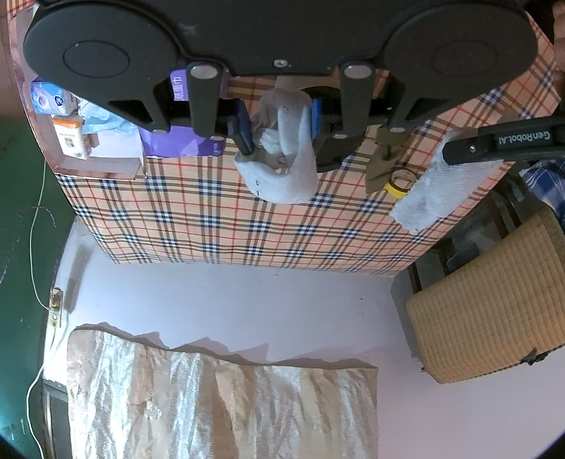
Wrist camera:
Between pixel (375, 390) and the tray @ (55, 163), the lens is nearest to the tray @ (55, 163).
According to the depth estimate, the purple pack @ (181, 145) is 10.3 inches from the camera.
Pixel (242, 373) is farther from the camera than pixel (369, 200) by 14.2 inches.
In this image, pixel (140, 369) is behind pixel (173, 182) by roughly 13.1 inches.
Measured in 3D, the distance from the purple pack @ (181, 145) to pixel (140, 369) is 36.3 inches.
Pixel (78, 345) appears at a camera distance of 28.0 inches.
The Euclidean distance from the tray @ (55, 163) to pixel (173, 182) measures 8.7 inches.
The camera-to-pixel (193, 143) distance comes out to 10.3 inches.
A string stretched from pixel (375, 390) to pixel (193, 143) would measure 44.7 inches.
